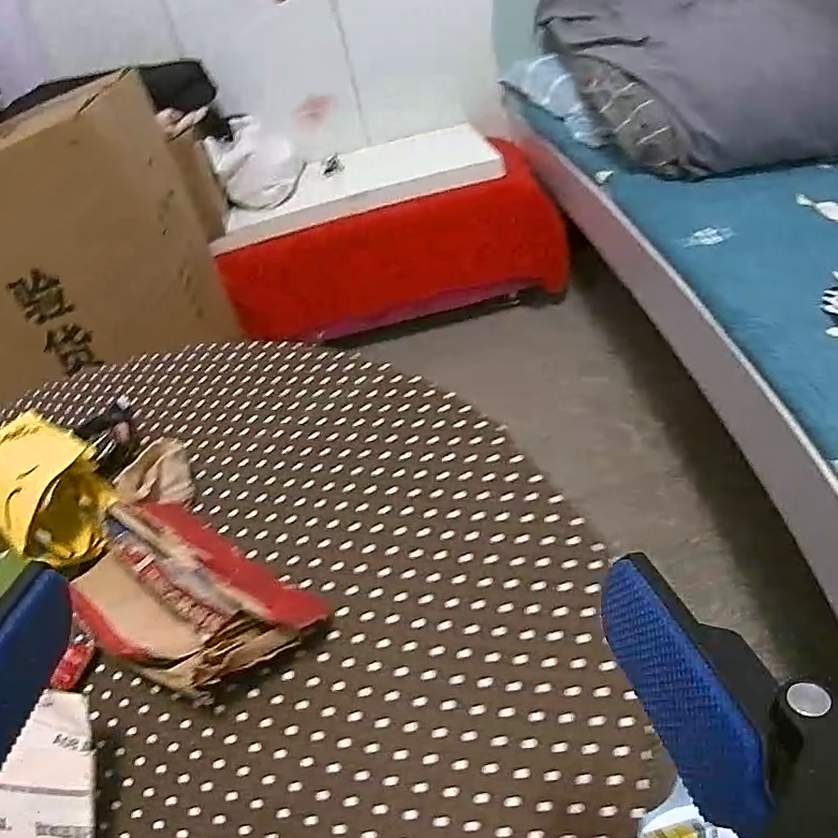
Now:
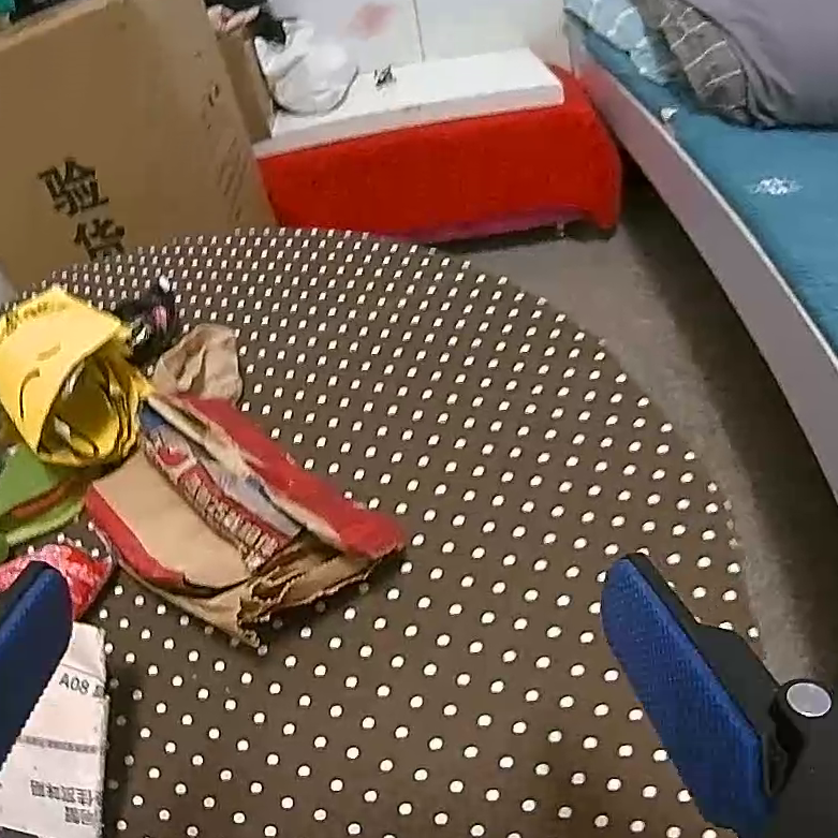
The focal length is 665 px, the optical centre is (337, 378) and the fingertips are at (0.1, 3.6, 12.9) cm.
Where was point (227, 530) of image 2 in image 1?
[180, 612]
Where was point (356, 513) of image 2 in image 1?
[285, 593]
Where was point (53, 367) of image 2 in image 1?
[32, 484]
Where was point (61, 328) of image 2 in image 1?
[37, 450]
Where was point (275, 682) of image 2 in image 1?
[230, 734]
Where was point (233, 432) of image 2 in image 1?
[183, 532]
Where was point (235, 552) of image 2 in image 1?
[188, 629]
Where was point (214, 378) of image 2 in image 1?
[168, 485]
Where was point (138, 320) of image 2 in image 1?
[103, 436]
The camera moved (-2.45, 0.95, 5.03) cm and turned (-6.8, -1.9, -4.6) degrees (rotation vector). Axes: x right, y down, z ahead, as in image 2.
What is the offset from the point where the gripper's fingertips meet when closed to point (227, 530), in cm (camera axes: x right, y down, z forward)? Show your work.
Match in image 1: (180, 612)
Lens distortion: too large to triangulate
Estimated depth: about 21.7 cm
Right of the camera: about -3.7 cm
Down from the camera: about 5.1 cm
From the fingertips = (right, down, depth) - fingertips = (-3.7, 5.1, 21.7) - (0.1, 3.6, 12.9) = (-3.8, 1.5, 8.8) cm
Between the fingers? no
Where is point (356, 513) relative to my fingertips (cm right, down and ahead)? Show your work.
Match in image 1: (285, 593)
Lens distortion: small
Corrected for the turn = (285, 593) rotated by (6.8, 1.9, 4.6) degrees = (295, 505)
Shift in x = 295 - 356 = -61 px
Pixels from centre = 295 - 337 = -42 px
Depth = (focal length * move right - pixels from centre * move ahead) / shift = (665 * (-2.45) - (-42) * 5.03) / (-61) = (-1629.25 - (-211.26)) / (-61) = -1417.99 / (-61) = 23.2 cm
Right of the camera = (x - centre x) * depth / focal length = (356 - 337) * 23.2 / 665 = 0.7 cm
Down from the camera = (y - centre y) * depth / focal length = (513 - 378) * 23.2 / 665 = 4.7 cm
From the fingertips = (right, down, depth) - fingertips = (0.7, 4.7, 23.2) - (0.1, 3.6, 12.9) = (0.6, 1.1, 10.3) cm
Between the fingers? no
